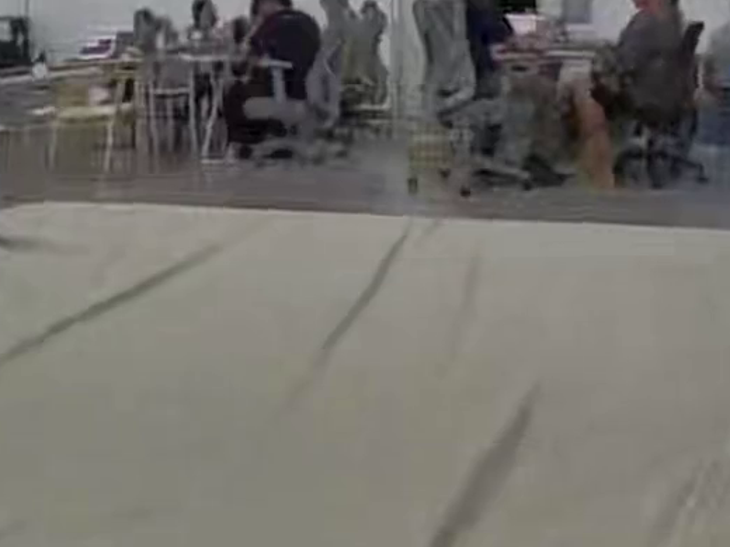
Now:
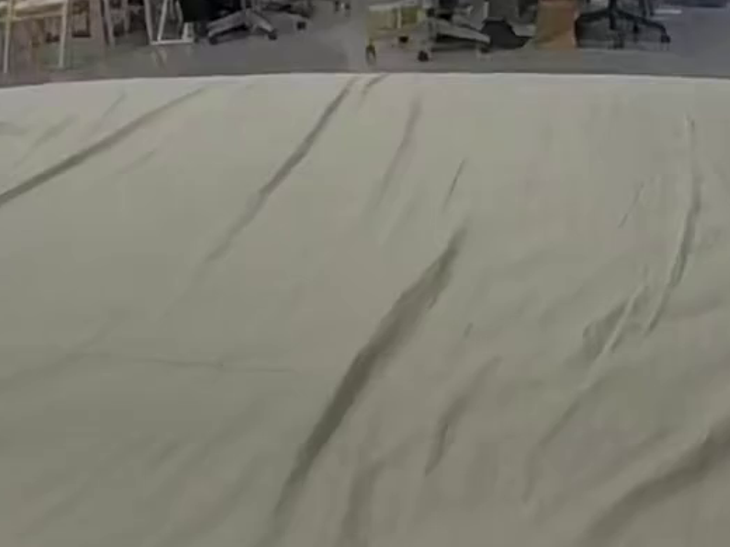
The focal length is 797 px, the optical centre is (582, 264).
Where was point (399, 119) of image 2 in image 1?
[460, 269]
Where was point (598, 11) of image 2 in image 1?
[637, 151]
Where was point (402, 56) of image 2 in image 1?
[445, 192]
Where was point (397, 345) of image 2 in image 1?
[479, 505]
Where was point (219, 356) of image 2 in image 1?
[301, 507]
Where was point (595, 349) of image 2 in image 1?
[673, 514]
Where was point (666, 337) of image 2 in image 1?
out of view
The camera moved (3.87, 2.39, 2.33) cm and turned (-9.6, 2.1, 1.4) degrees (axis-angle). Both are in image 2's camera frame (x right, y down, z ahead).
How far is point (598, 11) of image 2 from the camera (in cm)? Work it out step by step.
Same point in image 1: (637, 151)
Lens distortion: too large to triangulate
Depth ≈ 456.3 cm
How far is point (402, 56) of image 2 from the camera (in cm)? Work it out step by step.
Same point in image 1: (445, 192)
Lens distortion: too large to triangulate
Depth ≈ 407.6 cm
